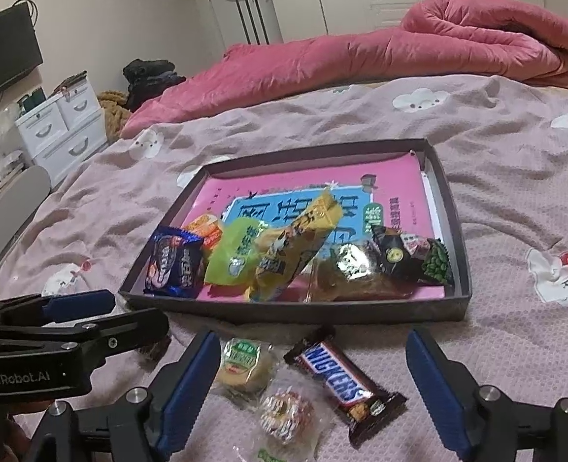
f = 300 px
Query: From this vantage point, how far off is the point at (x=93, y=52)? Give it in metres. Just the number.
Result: 1.57
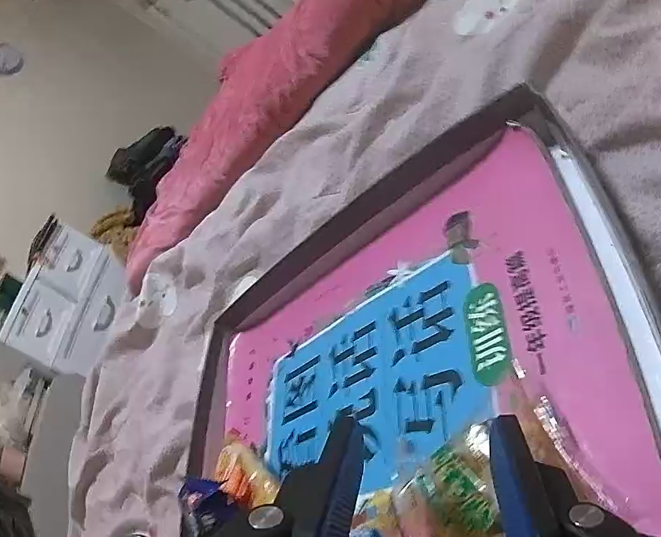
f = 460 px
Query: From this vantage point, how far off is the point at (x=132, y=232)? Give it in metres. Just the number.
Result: 1.74
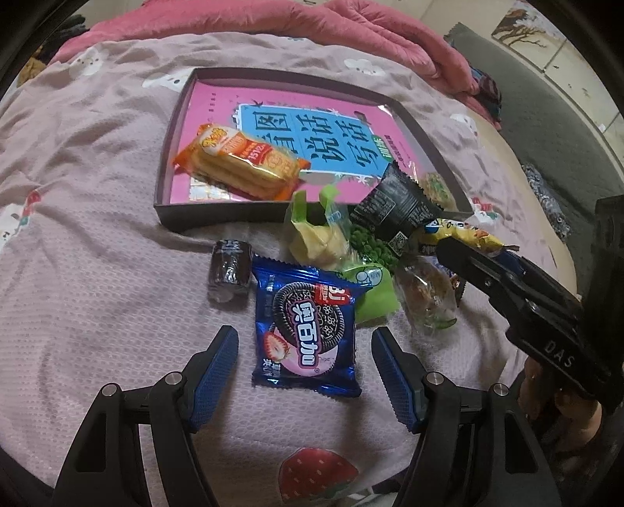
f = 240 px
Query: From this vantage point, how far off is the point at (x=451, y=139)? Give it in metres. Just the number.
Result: 0.32
